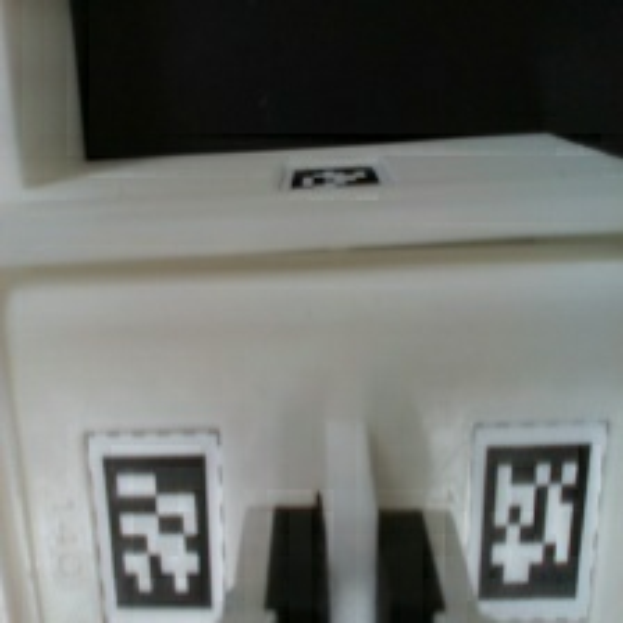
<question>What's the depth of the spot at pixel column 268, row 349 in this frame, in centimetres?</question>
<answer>10.4</answer>
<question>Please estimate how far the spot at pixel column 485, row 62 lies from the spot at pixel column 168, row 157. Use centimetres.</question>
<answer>9.3</answer>
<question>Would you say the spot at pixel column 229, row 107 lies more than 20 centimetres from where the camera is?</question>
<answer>no</answer>
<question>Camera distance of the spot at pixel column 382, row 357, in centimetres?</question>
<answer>10.5</answer>
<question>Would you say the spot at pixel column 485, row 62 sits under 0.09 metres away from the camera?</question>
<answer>no</answer>
